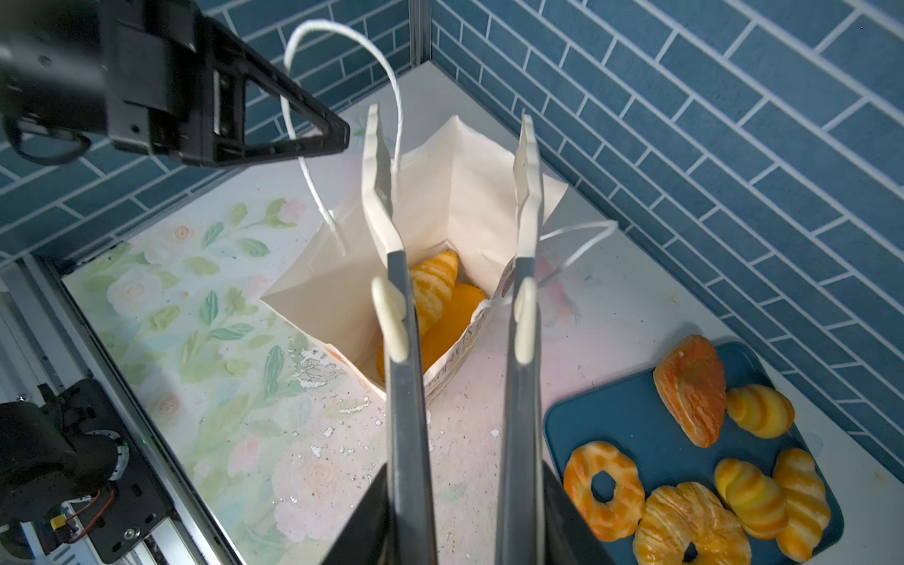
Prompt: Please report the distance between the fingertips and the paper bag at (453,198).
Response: 30.7 cm

